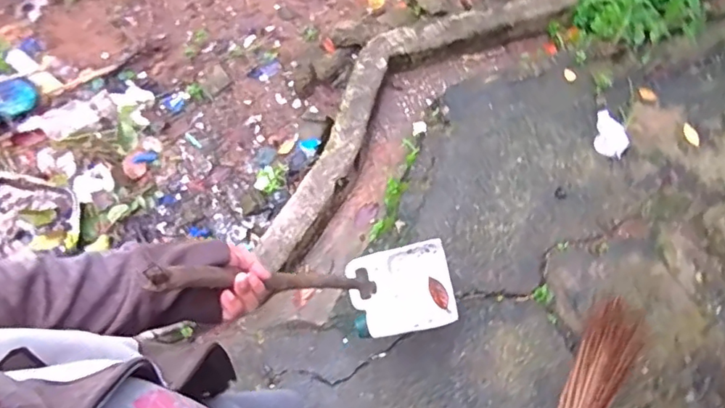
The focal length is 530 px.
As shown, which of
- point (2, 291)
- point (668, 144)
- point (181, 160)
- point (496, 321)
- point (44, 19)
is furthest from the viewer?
point (44, 19)

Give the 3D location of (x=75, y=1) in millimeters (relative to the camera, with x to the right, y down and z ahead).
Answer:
(-1086, -770, 2274)

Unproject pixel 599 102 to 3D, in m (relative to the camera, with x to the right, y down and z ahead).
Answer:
(0.759, -0.324, 1.644)

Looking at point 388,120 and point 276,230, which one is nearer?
point 276,230

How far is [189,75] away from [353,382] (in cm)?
123.9

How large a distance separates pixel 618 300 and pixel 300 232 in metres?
0.873

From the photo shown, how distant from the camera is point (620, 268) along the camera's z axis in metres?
1.394

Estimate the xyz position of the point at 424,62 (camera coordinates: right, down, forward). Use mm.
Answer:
(221, -483, 1858)

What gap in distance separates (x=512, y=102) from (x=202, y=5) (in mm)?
1243

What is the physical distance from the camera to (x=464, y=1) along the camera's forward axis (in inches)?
78.42

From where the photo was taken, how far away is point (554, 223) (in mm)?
1461

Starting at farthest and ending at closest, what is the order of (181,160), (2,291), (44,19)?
(44,19) → (181,160) → (2,291)

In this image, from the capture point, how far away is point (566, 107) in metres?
1.651

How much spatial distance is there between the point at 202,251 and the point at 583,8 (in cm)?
172.9

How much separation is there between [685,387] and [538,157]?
29.45 inches

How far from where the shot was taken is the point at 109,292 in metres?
0.478

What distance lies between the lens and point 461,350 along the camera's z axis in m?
1.329

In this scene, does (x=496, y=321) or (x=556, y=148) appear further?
(x=556, y=148)

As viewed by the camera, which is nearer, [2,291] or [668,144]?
[2,291]

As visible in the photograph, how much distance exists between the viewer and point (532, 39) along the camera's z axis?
189.4 cm

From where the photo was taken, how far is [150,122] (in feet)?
6.172

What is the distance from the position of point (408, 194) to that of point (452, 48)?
608 millimetres

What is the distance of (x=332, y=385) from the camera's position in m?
1.357
